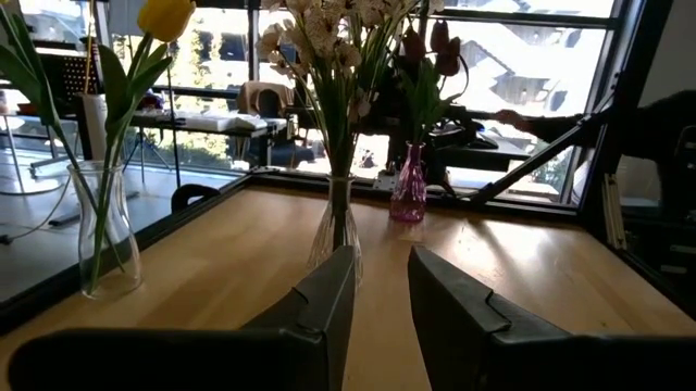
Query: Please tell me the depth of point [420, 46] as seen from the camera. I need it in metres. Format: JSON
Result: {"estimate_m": 0.57}
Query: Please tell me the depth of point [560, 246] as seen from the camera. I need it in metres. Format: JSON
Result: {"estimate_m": 0.62}
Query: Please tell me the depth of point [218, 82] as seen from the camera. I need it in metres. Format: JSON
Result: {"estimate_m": 3.35}
